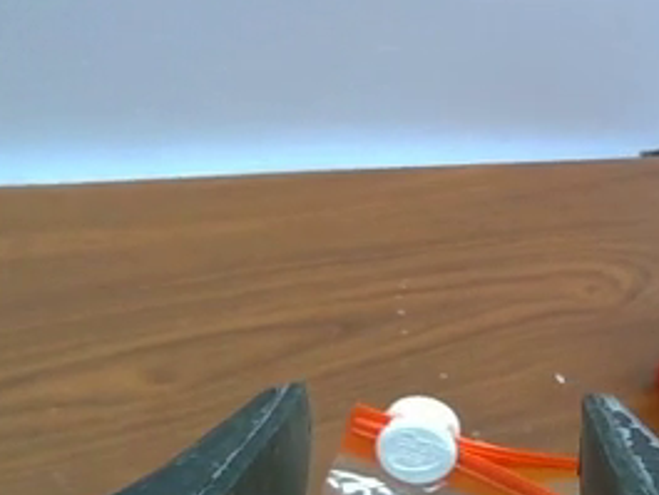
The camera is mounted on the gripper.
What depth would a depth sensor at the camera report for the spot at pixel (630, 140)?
about 93.2 cm
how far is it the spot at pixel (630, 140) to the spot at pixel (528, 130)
about 15.4 cm
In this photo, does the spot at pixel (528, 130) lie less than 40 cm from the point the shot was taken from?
no
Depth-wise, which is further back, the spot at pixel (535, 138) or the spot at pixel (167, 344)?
the spot at pixel (535, 138)
